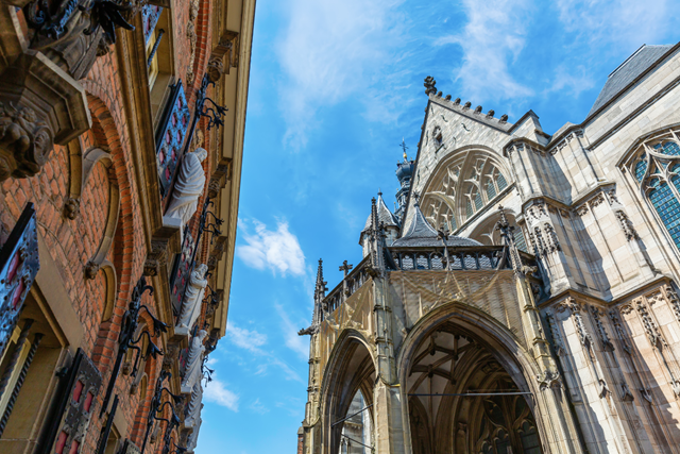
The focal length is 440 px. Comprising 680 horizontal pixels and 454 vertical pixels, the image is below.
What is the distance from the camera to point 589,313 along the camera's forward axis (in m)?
10.9

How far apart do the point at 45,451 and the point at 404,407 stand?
721cm

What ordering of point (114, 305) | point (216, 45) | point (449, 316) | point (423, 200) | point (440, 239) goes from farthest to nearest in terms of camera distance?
point (423, 200)
point (440, 239)
point (449, 316)
point (216, 45)
point (114, 305)

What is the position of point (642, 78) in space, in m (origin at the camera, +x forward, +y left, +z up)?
(13.66, -9.37, 4.61)

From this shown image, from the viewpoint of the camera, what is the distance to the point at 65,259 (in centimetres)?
345

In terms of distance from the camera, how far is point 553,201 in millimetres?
13234

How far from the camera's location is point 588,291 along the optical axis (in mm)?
11422

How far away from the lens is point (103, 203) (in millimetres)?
4289

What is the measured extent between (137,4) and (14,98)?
132cm

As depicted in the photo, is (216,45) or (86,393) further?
(216,45)

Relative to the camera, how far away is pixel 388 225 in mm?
23141

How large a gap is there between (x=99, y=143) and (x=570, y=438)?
32.5 ft

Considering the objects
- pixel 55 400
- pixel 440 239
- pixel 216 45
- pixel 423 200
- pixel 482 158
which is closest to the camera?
pixel 55 400

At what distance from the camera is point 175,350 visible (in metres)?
7.95

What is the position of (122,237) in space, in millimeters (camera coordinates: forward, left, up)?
(4730, 2332, -114)

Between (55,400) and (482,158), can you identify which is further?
(482,158)

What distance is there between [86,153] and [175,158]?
2860mm

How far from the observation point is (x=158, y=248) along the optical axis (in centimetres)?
547

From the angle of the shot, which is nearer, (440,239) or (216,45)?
(216,45)

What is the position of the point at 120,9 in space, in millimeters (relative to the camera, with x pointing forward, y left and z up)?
(2623, 1306, 1296)

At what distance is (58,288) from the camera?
10.7ft

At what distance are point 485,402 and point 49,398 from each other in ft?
44.7

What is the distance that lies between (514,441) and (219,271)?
1096cm
